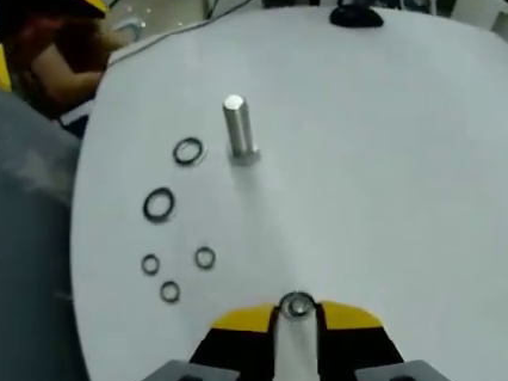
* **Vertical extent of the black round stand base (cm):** 3.1
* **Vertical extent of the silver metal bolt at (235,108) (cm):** 6.7
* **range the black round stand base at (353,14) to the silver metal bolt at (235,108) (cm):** 35.5
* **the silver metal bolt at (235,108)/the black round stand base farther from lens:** black round stand base
